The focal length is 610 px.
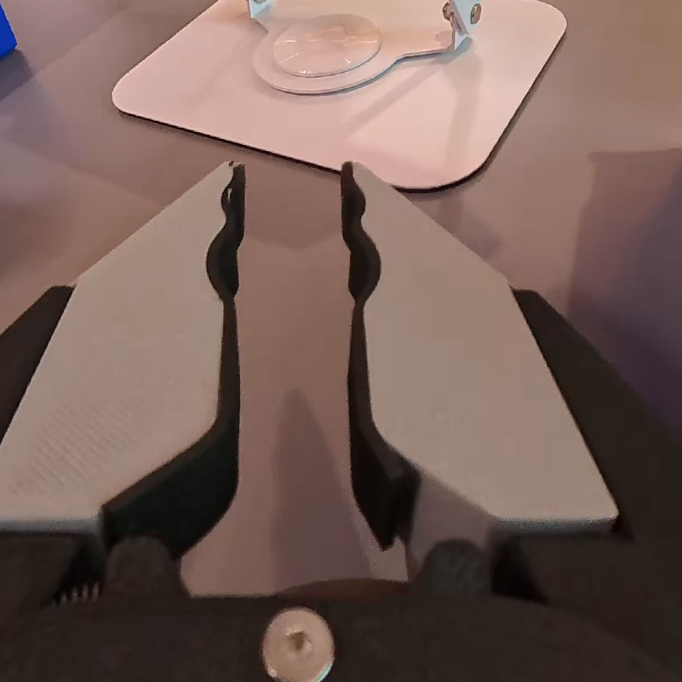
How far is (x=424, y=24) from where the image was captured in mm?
325

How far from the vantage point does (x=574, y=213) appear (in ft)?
0.80

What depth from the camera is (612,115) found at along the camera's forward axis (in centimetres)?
27.1

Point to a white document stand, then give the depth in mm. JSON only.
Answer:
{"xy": [339, 81], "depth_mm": 301}

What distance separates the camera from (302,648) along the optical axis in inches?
2.30

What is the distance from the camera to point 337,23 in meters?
0.33

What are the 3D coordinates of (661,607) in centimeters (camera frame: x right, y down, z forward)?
(2.9, 2.3, 6.4)

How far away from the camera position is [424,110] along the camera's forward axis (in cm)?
28.6

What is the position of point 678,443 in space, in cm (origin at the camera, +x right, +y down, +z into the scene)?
(3.9, 1.1, 7.8)

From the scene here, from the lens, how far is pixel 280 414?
21.1 centimetres

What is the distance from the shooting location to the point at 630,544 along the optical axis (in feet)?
0.23
